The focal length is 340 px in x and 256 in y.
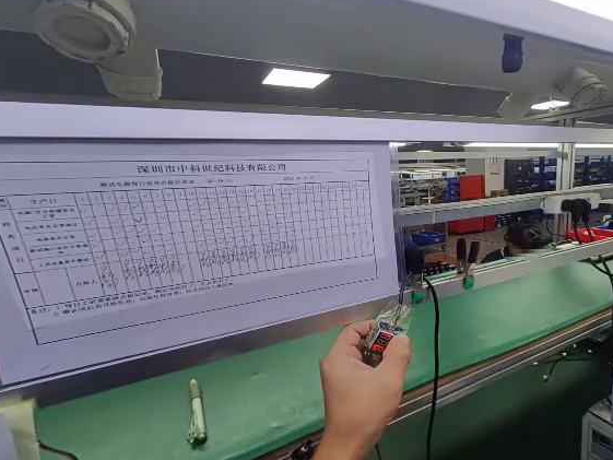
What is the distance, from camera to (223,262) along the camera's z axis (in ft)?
1.00

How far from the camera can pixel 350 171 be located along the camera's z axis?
31.1 centimetres

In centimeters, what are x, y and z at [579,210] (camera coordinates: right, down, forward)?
(59.4, -5.8, 63.3)

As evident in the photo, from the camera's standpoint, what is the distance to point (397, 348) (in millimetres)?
293

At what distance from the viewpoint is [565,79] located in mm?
668

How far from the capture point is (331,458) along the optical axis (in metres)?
0.26

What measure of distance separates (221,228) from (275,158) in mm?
85

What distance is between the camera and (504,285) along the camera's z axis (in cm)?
82.2

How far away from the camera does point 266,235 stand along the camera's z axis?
307 millimetres

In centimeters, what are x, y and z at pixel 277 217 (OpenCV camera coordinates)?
(-2.2, -1.4, 30.6)

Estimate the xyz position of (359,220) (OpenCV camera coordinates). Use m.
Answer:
(0.051, -0.012, 0.325)

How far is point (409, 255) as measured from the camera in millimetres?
344

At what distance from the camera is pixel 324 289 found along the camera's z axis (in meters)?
0.33
